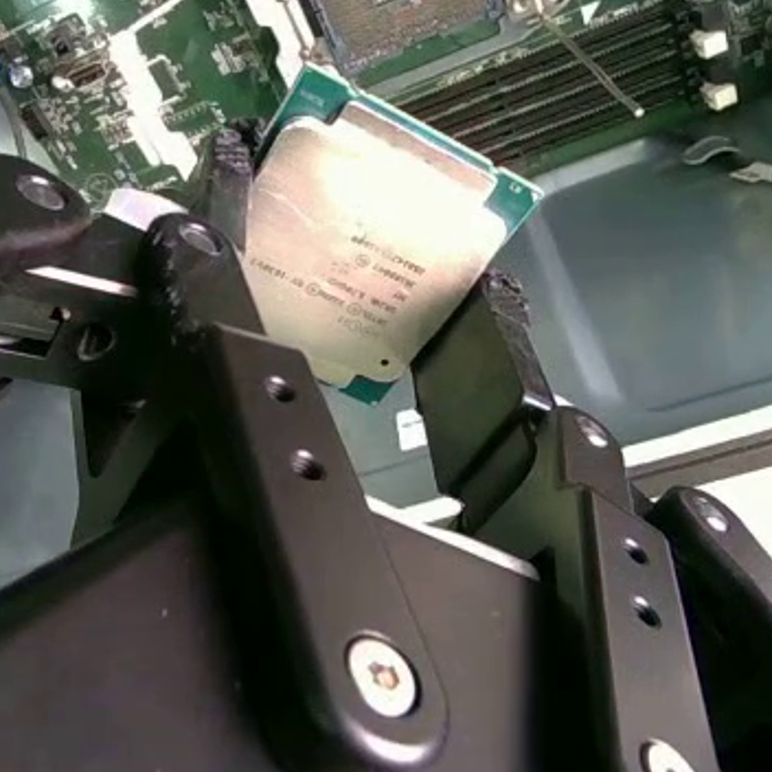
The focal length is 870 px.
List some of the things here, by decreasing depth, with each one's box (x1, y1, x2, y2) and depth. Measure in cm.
1. black ram slot: [450, 64, 689, 149], 31.3 cm
2. black ram slot: [432, 53, 684, 147], 30.5 cm
3. black ram slot: [417, 26, 676, 123], 30.4 cm
4. black ram slot: [404, 2, 678, 121], 29.2 cm

